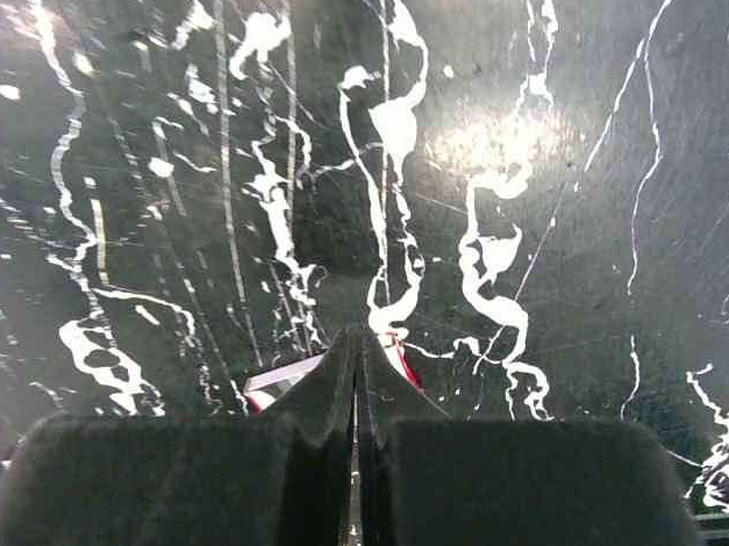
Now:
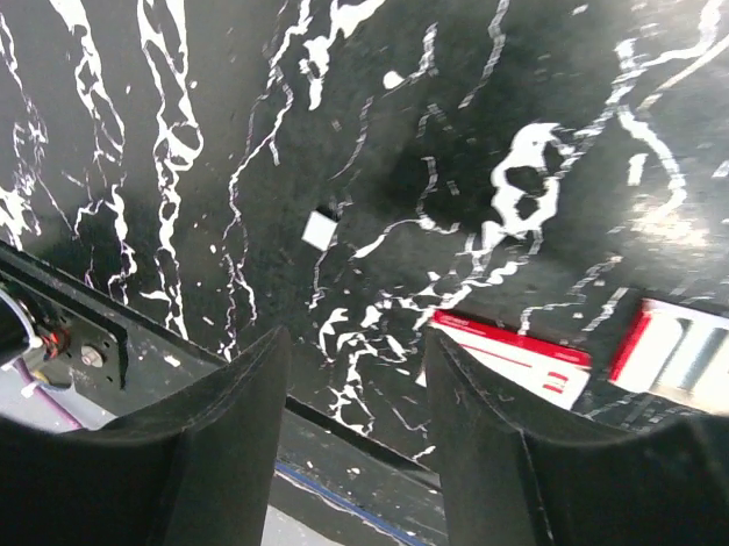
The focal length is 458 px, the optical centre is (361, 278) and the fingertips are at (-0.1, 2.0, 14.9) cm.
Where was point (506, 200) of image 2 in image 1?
[104, 377]
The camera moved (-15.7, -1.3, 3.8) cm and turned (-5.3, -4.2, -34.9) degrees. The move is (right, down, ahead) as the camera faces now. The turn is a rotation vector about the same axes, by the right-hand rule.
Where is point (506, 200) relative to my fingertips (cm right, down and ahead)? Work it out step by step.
Match in image 1: (104, 377)
Lens distortion: small
Corrected for the turn = (104, 377) rotated by (5.3, 4.2, 34.9) degrees = (147, 185)
Shift in x = 147 - 506 = -359 px
Pixels from centre = 147 - 361 = -214 px
Depth = (focal length · move right - pixels from centre · move ahead) / shift = (458 · (-15.7) - (-214) · 3.8) / (-359) = (-7190.6 - (-813.2)) / (-359) = -6377.4 / (-359) = 17.8 cm
Right of the camera = (x - centre x) · depth / focal length = (506 - 361) · 17.8 / 458 = 5.6 cm
Down from the camera = (y - centre y) · depth / focal length = (200 - 278) · 17.8 / 458 = -3.0 cm
Offset = (right, down, depth) - fingertips = (5.6, -3.0, 17.8) - (-0.1, 2.0, 14.9) = (5.7, -5.0, 2.9) cm
Is that point where the fingertips would close? no
